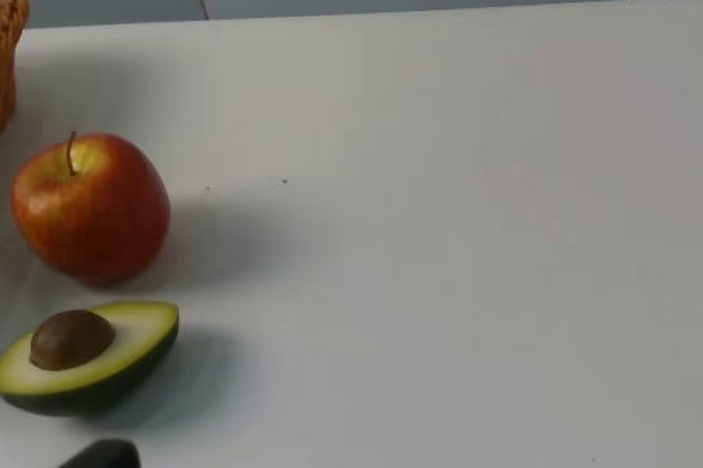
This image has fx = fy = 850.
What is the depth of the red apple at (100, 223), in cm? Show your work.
Real size ~ 8.4 cm
Edges: (58, 144), (129, 278)
Apparent size = sqrt((129 - 58)**2 + (278 - 144)**2) = 152 px
Depth = focal length * real size / apparent size = 850 * 8.4 / 152 = 47.0 cm
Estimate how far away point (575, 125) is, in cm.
58.1
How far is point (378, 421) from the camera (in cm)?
42.9
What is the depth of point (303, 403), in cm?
43.7
